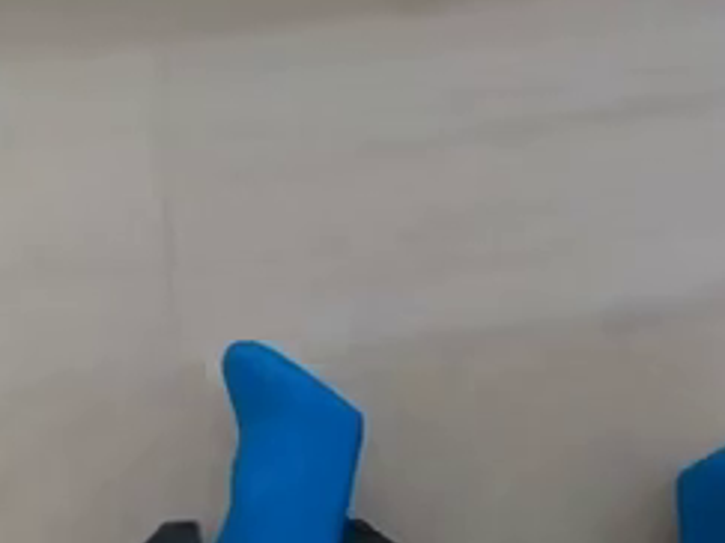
What distance is the surface at (25, 156) from the camera at in centimetres? Return JSON.
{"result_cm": 12.0}

Depth estimate for the surface at (70, 207), please. Report lengths in centimetres. Return JSON.
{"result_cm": 11.9}

Please give distance of the surface at (607, 434) from the surface at (70, 207). Report lengths in centimetres. Return JSON.
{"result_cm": 7.0}

Pick the nearer of the surface at (607, 434) and the surface at (278, 481). Return JSON.
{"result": "surface at (278, 481)"}

camera to the surface at (284, 231) distance pls
Report lengths in centimetres. Return JSON.
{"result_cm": 12.2}

I'm wondering how far the surface at (249, 231) is from the surface at (284, 231). Report lengths in centimetres. Return JSON.
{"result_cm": 0.4}

